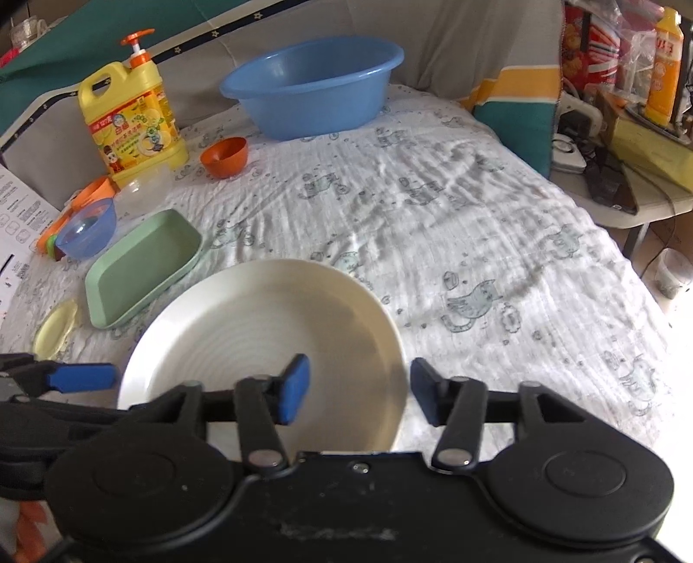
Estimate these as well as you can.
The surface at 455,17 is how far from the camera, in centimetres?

Its depth is about 39.6 centimetres.

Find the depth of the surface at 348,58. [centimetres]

Roughly 44.8 centimetres from the viewpoint.

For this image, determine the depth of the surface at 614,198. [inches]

12.4 inches from the camera.

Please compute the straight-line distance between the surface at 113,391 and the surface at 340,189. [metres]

Around 0.276 metres, point to point.

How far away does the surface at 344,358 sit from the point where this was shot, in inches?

Approximately 6.4 inches.

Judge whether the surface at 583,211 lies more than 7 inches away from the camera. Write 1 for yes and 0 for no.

1

